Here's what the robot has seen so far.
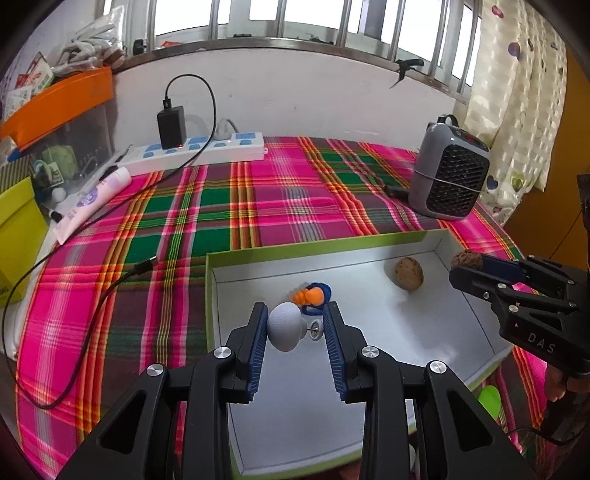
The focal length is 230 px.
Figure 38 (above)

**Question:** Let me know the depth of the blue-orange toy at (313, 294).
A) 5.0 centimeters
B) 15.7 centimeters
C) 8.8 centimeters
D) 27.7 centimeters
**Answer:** B

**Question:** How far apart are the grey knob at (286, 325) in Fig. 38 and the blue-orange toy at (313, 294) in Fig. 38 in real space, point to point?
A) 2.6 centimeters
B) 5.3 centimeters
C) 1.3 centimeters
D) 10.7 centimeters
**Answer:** B

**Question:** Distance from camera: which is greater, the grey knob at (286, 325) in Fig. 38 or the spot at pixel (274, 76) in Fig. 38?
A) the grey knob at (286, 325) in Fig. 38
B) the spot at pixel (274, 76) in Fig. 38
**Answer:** B

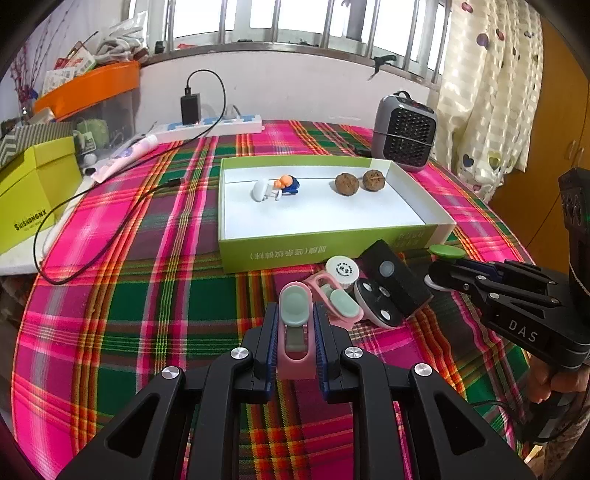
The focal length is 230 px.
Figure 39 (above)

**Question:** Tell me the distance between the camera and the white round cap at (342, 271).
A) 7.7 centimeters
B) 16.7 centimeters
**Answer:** B

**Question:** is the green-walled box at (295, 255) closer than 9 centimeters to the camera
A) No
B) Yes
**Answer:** A

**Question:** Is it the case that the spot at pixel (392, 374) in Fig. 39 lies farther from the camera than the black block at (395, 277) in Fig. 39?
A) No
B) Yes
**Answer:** A

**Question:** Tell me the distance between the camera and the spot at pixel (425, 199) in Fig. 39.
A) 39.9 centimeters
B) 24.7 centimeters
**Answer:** B

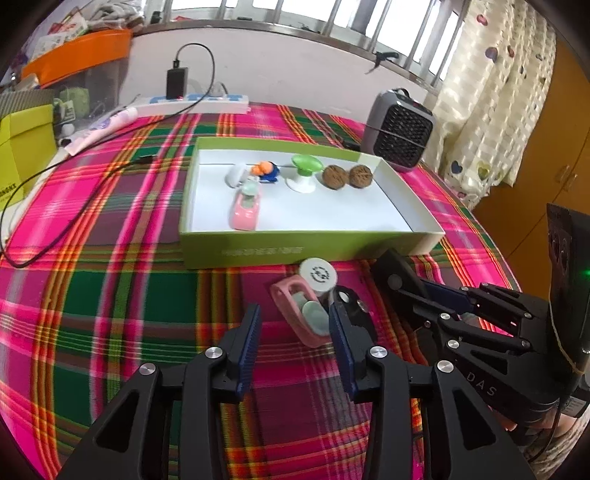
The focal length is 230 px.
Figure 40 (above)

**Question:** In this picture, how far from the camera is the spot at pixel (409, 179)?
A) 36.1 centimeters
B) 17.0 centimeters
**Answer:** A

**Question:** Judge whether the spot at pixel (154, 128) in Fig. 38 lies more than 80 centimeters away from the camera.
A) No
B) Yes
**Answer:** A

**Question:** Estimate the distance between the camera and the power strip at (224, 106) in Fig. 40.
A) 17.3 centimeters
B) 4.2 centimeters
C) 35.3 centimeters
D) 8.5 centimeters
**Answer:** C

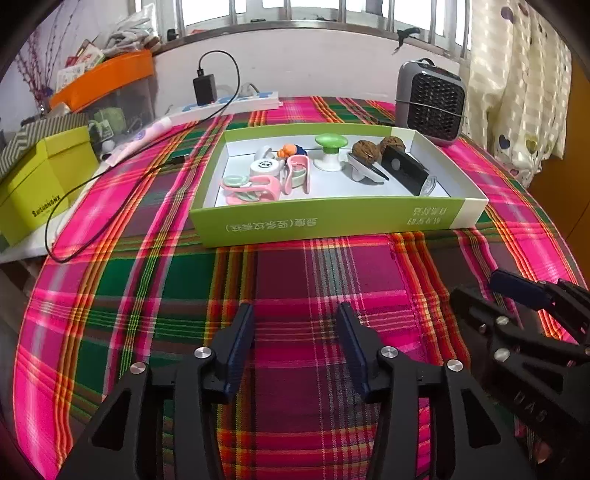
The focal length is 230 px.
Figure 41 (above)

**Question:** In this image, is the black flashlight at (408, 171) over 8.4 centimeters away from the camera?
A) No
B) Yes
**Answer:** B

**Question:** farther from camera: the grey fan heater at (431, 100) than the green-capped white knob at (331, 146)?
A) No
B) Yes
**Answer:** B

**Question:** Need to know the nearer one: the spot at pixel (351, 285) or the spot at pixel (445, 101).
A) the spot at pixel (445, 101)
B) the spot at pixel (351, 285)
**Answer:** B

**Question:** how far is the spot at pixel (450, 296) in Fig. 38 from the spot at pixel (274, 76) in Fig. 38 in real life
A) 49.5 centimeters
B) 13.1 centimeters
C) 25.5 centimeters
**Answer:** A

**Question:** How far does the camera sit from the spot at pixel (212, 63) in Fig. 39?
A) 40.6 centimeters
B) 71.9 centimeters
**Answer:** A

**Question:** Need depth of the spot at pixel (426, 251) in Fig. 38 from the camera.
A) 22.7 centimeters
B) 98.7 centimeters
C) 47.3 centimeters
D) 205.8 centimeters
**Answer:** A

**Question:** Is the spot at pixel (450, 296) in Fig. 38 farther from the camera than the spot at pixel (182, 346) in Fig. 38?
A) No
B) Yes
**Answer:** B

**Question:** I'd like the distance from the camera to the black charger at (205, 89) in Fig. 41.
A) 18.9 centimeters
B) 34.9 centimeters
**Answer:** B

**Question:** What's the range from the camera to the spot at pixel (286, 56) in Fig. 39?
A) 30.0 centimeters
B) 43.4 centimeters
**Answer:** B

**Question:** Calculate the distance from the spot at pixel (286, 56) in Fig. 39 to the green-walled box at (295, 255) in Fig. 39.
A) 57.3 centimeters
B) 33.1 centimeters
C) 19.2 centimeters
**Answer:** A

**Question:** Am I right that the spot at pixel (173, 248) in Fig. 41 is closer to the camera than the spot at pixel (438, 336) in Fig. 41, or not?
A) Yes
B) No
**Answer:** B

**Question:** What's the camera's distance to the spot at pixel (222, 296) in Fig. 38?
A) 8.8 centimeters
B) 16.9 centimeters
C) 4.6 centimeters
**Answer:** B

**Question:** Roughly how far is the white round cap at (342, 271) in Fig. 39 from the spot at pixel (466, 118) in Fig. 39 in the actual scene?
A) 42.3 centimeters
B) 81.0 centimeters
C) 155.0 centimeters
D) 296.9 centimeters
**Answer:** B

